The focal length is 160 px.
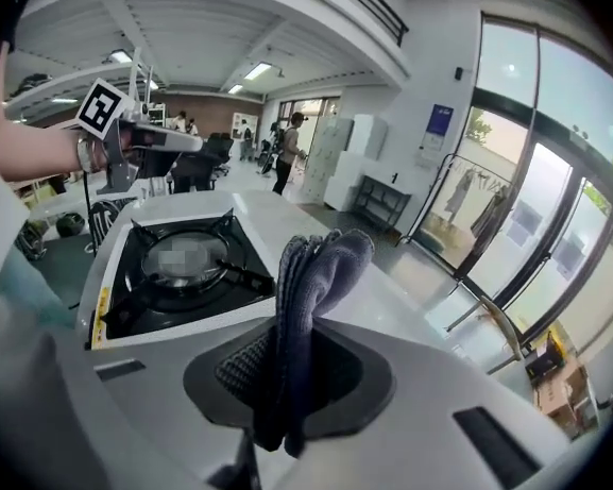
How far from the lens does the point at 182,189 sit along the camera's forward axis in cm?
142.2

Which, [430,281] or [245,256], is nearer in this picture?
[245,256]

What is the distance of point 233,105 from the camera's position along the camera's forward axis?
4170mm

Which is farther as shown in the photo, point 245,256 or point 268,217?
point 268,217

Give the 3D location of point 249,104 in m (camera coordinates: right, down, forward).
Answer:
(-1.967, -5.011, 4.379)

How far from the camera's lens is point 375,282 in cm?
39.4

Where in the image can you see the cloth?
(320, 265)

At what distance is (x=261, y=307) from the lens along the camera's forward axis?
0.567 ft

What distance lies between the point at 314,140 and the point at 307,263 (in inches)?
139.39

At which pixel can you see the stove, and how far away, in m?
(182, 265), 0.181 m

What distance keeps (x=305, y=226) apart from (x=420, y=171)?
2376 mm

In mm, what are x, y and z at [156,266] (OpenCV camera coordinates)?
(-201, 31, 165)

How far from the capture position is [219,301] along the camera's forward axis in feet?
0.54

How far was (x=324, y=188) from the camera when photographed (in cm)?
296.3

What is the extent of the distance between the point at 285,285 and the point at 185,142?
0.25m

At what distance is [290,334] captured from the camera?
7.8 centimetres

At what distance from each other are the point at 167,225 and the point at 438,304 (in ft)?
7.27

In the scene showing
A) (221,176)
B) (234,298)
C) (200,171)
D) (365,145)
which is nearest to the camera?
(234,298)

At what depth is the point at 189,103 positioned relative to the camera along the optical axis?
3.47m
